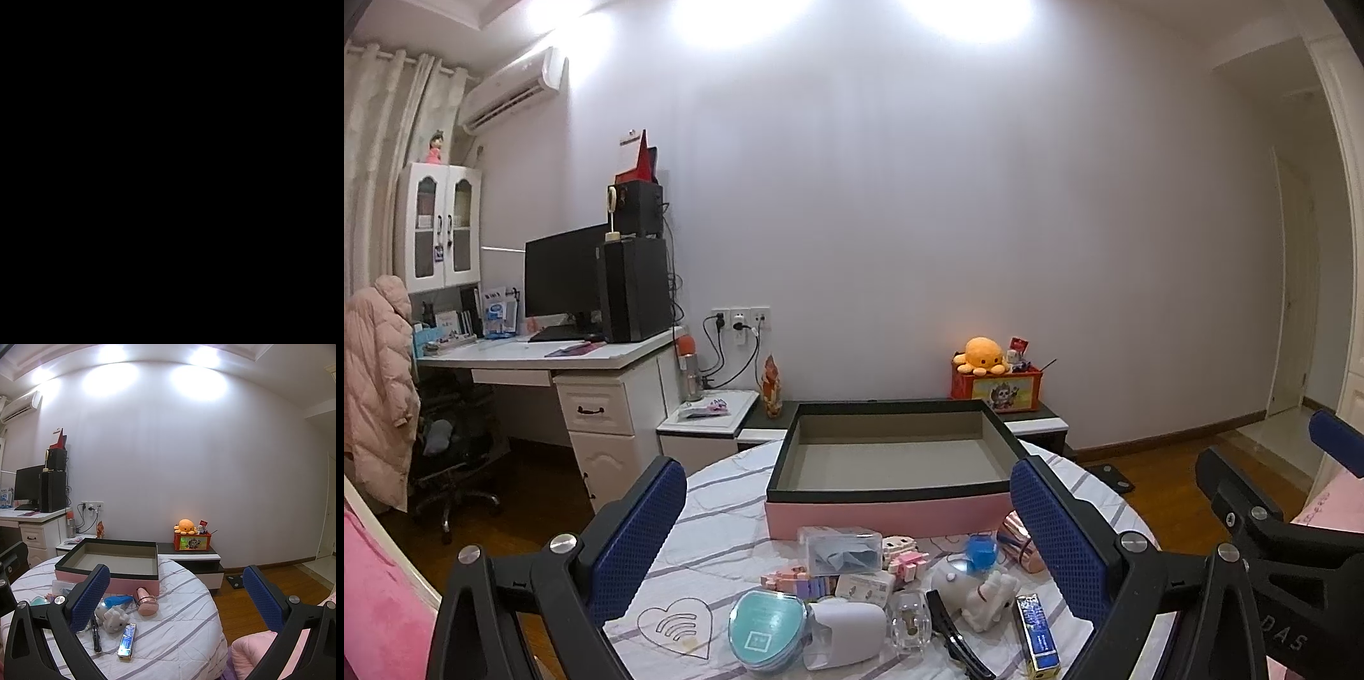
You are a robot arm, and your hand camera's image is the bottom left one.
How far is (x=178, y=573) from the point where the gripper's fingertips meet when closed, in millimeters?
363

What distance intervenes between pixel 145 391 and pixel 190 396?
48.7cm

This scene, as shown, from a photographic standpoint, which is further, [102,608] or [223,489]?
[223,489]

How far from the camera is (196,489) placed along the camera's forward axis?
5.160 feet

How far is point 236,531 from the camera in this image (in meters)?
1.687

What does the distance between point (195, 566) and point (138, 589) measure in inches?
42.45

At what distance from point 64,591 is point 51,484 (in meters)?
1.261

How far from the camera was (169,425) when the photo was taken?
1.449 metres

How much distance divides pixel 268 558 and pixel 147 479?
1849mm

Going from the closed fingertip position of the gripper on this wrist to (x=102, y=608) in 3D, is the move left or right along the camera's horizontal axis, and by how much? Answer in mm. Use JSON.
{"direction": "left", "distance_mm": 134}

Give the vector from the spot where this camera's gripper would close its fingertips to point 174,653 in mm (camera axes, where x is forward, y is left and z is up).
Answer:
(58, -1, -185)

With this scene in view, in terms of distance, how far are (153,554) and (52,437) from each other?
1493mm

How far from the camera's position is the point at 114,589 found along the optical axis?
34.0 centimetres

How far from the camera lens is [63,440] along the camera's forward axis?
3.896ft

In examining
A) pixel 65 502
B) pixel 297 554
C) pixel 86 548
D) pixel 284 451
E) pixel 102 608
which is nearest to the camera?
pixel 102 608

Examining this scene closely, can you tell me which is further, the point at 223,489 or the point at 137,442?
the point at 223,489

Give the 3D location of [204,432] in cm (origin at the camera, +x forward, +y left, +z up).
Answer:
(149.1, -37.1, 83.6)

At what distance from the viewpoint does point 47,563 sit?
407 millimetres

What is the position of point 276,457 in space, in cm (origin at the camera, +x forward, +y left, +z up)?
(159.7, -135.5, 71.9)

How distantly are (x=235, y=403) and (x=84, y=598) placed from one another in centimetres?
212.0

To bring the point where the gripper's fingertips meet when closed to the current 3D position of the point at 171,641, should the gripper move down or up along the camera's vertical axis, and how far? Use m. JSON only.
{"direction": "down", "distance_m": 0.182}

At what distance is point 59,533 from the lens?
1.216 metres

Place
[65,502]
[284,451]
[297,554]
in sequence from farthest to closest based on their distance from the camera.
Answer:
1. [297,554]
2. [284,451]
3. [65,502]

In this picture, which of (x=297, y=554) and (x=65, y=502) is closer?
(x=65, y=502)

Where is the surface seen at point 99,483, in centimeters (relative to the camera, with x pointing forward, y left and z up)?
(146.9, 68.0, 29.2)

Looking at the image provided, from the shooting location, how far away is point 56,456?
3.688 feet

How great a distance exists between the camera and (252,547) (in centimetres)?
174.4
